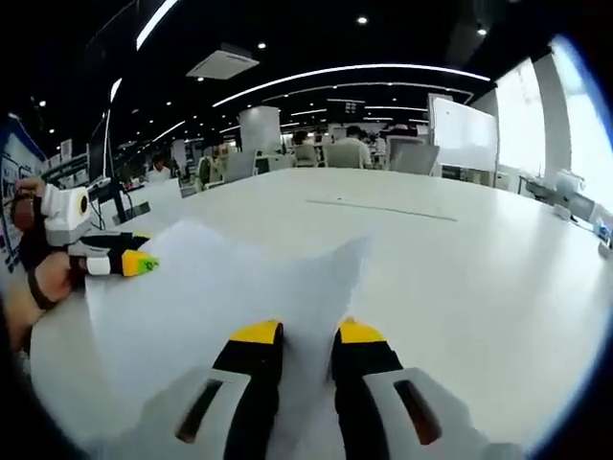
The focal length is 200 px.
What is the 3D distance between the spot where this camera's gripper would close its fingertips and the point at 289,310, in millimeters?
23

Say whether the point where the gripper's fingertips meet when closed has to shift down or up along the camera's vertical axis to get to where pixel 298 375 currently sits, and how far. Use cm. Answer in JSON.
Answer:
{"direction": "down", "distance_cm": 2.0}

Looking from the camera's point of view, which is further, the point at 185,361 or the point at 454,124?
the point at 454,124

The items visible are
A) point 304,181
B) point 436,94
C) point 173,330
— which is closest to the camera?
point 173,330

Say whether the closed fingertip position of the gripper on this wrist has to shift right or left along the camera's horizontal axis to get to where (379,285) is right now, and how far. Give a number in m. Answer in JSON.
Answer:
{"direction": "right", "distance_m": 0.052}

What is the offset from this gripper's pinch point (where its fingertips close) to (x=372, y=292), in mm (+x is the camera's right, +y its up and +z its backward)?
(42, 6, -27)

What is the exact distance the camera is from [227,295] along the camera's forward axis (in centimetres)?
15.6

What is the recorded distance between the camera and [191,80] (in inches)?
106.04

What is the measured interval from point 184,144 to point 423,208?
20.890 feet

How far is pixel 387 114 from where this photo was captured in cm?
496.9

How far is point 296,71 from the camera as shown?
332.0cm

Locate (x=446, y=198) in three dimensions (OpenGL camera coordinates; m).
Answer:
(0.349, 0.084, -0.410)

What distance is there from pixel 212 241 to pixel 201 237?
0.03 m

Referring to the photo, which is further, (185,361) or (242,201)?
(242,201)

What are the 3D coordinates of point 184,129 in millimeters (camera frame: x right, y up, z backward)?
(-3642, 3052, -4596)

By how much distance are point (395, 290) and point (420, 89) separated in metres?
6.19

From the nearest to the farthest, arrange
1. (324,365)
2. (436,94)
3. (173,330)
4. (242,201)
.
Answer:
(324,365)
(173,330)
(242,201)
(436,94)

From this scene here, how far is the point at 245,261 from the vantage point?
0.21m

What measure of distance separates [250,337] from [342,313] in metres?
0.06

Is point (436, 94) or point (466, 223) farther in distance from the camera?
point (436, 94)

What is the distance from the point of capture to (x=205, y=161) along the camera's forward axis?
2.18m

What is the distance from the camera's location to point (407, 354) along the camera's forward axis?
9.6 cm

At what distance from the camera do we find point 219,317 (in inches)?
5.19

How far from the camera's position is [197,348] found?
104mm

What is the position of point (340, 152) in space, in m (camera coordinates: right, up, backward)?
(0.390, 0.928, -2.195)

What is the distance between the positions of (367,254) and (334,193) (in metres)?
0.28

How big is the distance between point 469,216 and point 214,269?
0.44 meters
